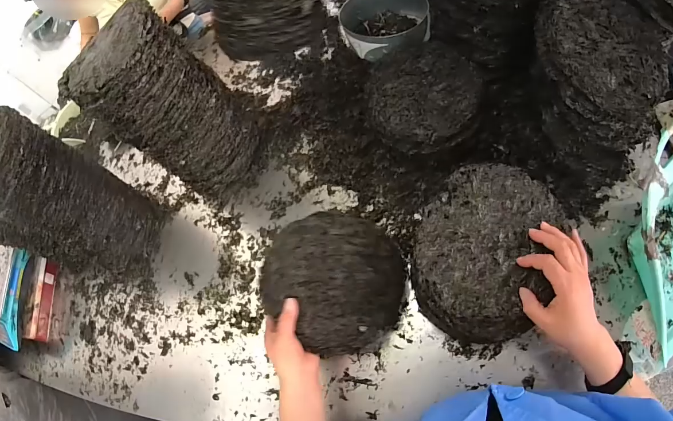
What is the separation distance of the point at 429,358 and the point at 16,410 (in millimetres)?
1121

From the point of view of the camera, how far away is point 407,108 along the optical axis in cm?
54.0

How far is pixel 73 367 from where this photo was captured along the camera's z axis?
25.97 inches

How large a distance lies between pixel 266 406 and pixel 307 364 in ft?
0.53

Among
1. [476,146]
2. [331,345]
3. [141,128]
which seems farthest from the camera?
[476,146]

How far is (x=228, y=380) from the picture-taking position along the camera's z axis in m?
0.55

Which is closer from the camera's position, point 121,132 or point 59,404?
point 121,132

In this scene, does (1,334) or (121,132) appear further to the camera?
(1,334)

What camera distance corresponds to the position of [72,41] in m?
1.29

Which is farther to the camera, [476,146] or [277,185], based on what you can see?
[277,185]

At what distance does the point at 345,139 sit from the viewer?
65.3cm

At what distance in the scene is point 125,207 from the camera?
2.214 ft

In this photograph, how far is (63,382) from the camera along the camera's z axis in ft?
2.14

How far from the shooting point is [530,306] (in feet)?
1.14

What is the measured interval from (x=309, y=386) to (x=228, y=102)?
500mm

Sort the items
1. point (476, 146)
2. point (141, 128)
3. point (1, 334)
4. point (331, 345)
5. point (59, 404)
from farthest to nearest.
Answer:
point (59, 404) → point (1, 334) → point (476, 146) → point (141, 128) → point (331, 345)

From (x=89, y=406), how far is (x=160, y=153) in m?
1.02

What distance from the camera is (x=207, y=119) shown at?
0.57 m

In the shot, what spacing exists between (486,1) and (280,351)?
618mm

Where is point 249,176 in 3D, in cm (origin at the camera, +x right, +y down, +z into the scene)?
(-17.7, -7.0, 70.8)

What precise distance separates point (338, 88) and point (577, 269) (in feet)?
1.80

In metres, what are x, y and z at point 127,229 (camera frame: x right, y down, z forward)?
(-0.447, 0.043, 0.668)

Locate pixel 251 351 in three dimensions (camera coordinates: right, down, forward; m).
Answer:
(-0.138, 0.240, 0.553)
